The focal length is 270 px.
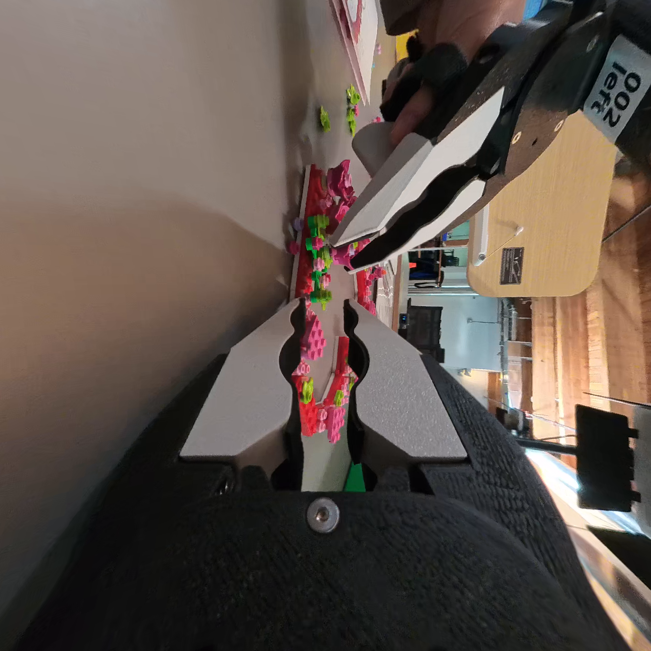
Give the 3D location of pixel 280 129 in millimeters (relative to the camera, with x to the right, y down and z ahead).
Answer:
(-24, -102, 142)

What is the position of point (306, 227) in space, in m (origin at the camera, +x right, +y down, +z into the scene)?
(-0.011, -0.058, 0.162)

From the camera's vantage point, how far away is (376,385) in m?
0.083

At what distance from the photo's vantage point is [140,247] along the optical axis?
0.077 metres

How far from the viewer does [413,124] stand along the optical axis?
0.137 m

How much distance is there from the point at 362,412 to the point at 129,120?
100 millimetres

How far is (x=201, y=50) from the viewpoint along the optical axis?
0.093m

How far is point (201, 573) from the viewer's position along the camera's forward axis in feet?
0.142

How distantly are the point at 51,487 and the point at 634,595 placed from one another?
420.6 centimetres

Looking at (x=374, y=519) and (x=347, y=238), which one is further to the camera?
(x=347, y=238)

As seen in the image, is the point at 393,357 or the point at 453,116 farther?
the point at 453,116

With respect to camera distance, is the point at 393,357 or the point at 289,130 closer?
the point at 393,357

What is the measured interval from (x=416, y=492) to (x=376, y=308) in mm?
360

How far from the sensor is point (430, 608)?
0.040 meters

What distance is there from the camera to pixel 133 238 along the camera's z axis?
7.5cm

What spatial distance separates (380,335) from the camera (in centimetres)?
10.5

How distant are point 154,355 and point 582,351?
21.069 feet

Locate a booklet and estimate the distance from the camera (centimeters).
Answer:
[355,42], 24.7 centimeters
